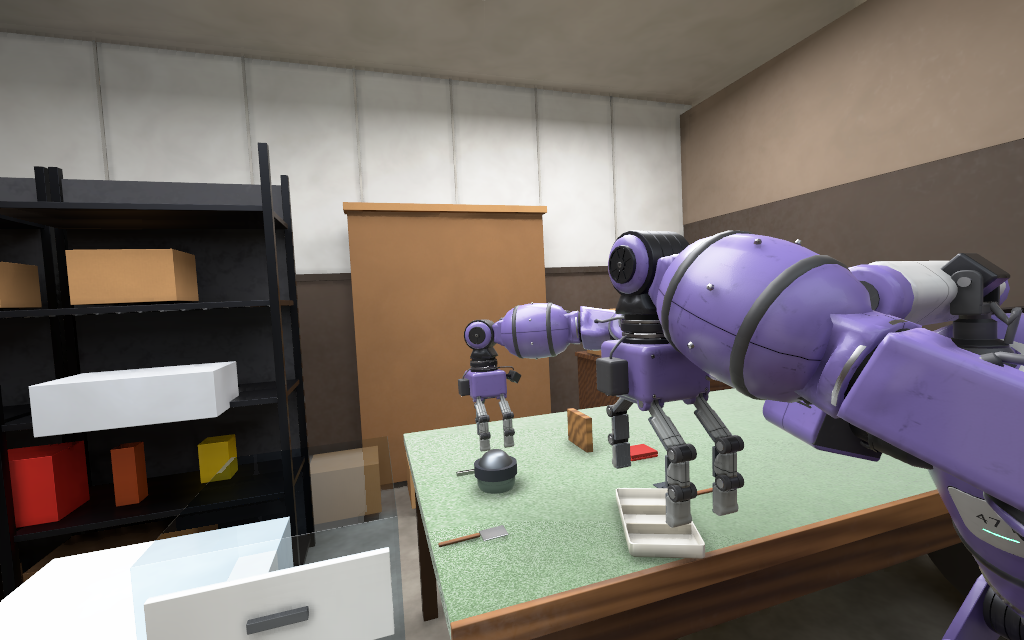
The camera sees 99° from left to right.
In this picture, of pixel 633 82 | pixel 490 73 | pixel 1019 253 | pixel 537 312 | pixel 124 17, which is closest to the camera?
pixel 537 312

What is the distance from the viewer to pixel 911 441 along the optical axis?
0.817 ft

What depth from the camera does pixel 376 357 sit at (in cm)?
299.6

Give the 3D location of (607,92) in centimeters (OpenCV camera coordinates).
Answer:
(81.0, -192.9, 370.6)

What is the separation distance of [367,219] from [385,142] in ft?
2.286

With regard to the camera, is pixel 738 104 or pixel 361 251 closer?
pixel 361 251

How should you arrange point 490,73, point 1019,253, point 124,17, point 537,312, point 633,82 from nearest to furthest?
1. point 537,312
2. point 1019,253
3. point 124,17
4. point 490,73
5. point 633,82

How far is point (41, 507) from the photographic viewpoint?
1686 mm

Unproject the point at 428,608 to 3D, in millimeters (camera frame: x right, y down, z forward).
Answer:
(-342, 1181, 1788)

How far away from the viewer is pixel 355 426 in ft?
10.614

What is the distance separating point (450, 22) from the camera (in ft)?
8.764

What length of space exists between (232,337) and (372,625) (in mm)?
1883

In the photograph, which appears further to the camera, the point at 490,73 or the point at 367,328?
the point at 490,73

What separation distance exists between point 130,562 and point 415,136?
293.2 centimetres

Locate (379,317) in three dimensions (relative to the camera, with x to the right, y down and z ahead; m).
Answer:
(-0.908, -0.017, 2.993)

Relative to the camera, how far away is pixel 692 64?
3.311 m

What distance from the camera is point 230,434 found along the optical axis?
2256 mm

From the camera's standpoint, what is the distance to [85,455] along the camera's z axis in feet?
6.769

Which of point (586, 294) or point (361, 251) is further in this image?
point (586, 294)

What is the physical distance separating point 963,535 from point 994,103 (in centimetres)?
246.4

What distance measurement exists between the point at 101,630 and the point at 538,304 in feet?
4.141

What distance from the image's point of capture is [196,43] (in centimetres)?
275.7

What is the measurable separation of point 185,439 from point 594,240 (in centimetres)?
312.1
